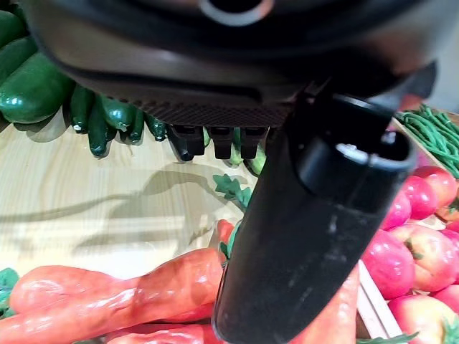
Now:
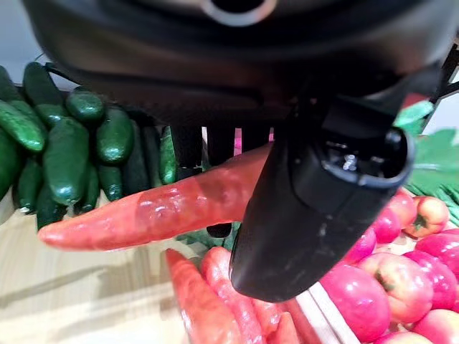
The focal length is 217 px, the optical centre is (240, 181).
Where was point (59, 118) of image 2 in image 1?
hidden
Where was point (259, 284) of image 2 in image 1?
on the gripper
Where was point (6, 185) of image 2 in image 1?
[58, 103]
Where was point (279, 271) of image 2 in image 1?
on the gripper
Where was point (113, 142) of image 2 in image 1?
hidden
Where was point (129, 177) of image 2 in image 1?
hidden
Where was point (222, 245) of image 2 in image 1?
hidden
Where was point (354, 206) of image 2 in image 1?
on the gripper
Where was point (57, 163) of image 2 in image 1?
hidden
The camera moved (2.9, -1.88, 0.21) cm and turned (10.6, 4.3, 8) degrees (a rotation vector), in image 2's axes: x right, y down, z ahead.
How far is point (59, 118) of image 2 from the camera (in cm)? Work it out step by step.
Same point in image 1: hidden, so can't triangulate
Depth ≈ 33.6 cm
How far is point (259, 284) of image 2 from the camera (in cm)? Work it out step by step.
Same point in image 1: it moves with the camera, so can't triangulate
Depth ≈ 8.6 cm
